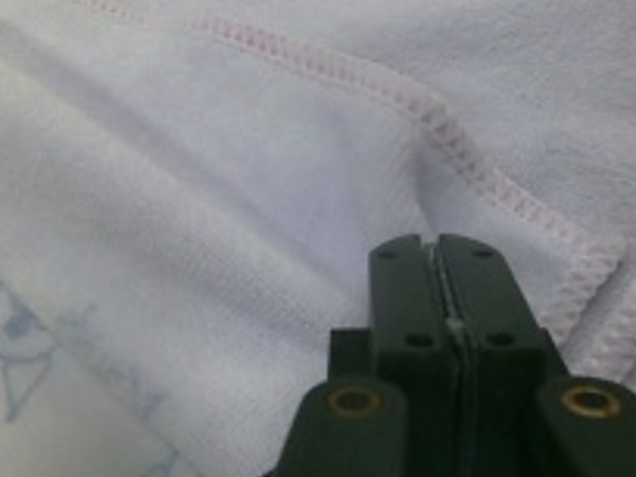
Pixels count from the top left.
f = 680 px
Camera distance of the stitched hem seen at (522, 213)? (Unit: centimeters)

12.3

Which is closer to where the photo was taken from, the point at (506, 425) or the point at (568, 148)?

point at (506, 425)

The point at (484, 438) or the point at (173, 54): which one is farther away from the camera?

point at (173, 54)

